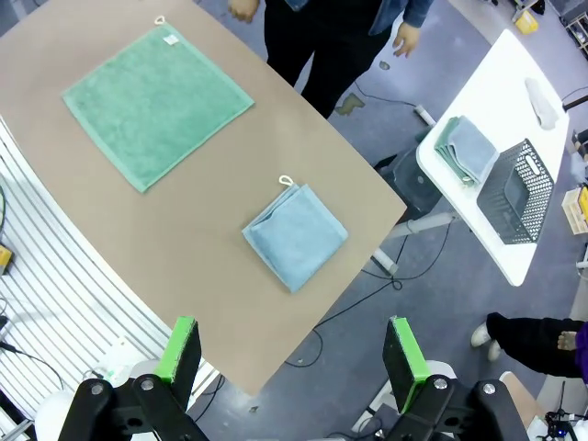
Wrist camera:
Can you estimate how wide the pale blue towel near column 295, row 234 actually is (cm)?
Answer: 18.3
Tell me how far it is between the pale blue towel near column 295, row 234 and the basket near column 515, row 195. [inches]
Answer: 33.2
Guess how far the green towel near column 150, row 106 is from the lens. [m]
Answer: 0.681
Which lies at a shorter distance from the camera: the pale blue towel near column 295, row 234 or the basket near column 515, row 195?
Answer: pale blue towel
